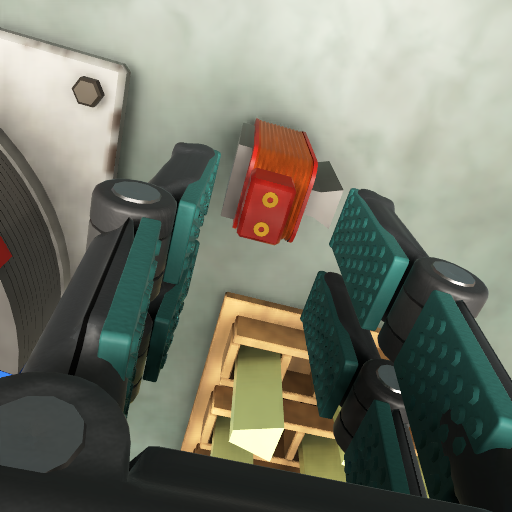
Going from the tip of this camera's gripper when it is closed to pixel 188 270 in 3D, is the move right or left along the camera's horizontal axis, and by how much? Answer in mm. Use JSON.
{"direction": "left", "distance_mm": 22}

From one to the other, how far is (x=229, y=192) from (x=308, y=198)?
34mm

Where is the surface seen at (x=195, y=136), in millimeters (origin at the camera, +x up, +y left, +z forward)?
(63, 32, 237)

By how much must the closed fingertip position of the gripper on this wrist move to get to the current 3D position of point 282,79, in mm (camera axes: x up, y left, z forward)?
(92, -11, 94)

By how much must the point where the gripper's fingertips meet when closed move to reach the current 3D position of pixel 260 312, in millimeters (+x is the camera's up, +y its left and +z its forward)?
(-32, 0, 149)

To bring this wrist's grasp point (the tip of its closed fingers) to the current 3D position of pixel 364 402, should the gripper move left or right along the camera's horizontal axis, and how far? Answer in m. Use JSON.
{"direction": "right", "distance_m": 0.023}

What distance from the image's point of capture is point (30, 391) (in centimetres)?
4.0

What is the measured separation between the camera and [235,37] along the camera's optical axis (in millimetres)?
215

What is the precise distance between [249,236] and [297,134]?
76mm

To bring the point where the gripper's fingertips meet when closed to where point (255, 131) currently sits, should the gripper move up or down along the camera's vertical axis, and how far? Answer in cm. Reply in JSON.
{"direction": "up", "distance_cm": 5.9}

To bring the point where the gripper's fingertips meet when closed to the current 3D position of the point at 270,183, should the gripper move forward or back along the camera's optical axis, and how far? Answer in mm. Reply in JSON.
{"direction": "forward", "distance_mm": 31}

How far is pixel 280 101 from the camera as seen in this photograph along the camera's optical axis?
8.98 inches

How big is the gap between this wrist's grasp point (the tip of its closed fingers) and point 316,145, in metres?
0.129

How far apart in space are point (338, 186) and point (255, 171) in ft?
0.142

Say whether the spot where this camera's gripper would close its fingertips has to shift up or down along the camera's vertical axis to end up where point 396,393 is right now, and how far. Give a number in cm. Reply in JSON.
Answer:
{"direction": "down", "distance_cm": 2.8}

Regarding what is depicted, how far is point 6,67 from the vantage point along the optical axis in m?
0.209

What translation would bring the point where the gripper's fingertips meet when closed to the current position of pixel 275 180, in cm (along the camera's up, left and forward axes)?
(3.1, -0.5, 3.4)

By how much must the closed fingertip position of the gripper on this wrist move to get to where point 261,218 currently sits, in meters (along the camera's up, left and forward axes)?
(0.017, 0.000, 0.036)

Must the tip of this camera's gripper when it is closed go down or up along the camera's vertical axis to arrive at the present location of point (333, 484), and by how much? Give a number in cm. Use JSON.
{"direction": "down", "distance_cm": 1.9}

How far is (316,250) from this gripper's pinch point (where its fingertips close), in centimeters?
14.2
